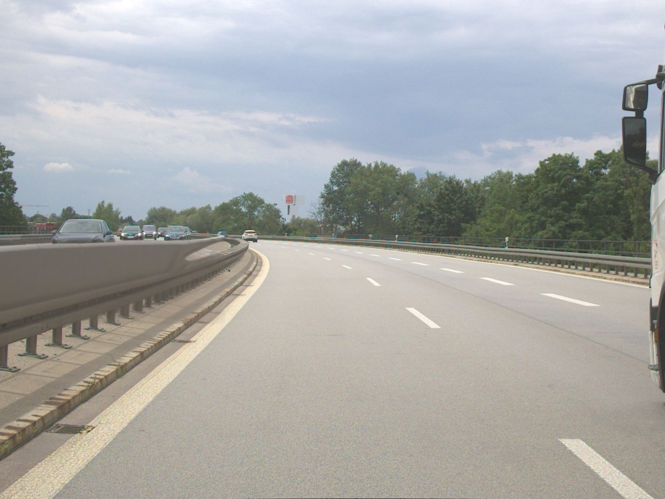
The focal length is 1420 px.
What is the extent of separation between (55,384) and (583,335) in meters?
9.82

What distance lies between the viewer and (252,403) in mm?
12453

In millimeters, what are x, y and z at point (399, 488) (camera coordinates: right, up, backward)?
(400, -1412, -8486)

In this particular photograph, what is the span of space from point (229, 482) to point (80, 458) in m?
1.38

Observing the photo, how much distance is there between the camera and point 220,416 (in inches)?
460

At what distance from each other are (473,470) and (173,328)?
11472 millimetres

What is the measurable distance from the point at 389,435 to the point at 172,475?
2.35 metres

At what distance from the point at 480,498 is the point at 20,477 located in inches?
113

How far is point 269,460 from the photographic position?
946 cm

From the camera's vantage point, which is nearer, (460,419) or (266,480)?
(266,480)

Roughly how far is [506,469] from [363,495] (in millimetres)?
1214

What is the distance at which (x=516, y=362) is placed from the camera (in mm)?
16381

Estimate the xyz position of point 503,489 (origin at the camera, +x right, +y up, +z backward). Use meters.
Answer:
(1.02, -1.41, -8.42)

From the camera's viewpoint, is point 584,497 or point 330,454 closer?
point 584,497

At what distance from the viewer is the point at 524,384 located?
14046 mm

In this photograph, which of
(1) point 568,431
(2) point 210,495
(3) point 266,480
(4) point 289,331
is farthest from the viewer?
(4) point 289,331

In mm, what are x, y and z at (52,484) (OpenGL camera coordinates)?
(-1683, -1401, -8597)

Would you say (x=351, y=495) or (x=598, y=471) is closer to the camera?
(x=351, y=495)

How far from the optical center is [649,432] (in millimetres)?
10800

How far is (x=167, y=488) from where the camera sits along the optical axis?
8515 millimetres

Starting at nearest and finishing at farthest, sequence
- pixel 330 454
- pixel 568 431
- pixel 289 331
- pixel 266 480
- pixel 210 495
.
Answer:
pixel 210 495 → pixel 266 480 → pixel 330 454 → pixel 568 431 → pixel 289 331

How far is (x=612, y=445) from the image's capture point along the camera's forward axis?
33.1 feet

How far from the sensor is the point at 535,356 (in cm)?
1701
